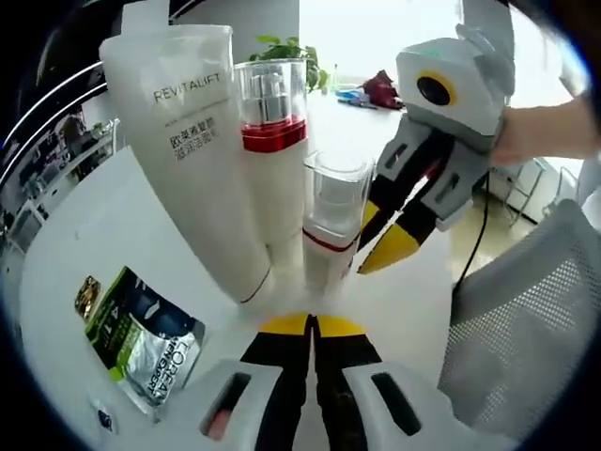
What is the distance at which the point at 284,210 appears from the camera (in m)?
0.12

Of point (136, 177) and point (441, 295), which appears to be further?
point (136, 177)

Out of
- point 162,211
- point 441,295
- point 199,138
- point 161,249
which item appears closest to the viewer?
point 199,138

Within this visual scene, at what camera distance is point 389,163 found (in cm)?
14.1

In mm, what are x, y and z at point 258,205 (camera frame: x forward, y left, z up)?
(111, 26, 11)

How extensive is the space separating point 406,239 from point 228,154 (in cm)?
11.4

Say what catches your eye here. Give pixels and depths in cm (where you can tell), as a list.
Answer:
- small clear-capped bottle (331, 230)
- white table (84, 235)
- white mesh chair (527, 329)
- green sachet (141, 338)
- tall white pump bottle (274, 160): 9.7 cm
- white REVITALIFT tube (188, 141): 5.6 cm

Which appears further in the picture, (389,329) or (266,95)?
(389,329)

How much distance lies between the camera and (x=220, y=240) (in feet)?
0.28

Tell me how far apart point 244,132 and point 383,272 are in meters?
0.17

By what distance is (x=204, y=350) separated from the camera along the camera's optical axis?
0.12 meters

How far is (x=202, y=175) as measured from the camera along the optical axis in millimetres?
66

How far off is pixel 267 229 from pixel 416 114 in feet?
0.46

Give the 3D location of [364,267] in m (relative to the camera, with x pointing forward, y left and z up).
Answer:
(0.136, -0.043, -0.030)

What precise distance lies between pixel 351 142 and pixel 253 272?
0.39 metres

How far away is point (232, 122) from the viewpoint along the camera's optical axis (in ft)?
0.24

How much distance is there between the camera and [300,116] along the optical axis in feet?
0.34

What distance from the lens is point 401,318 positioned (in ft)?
0.47
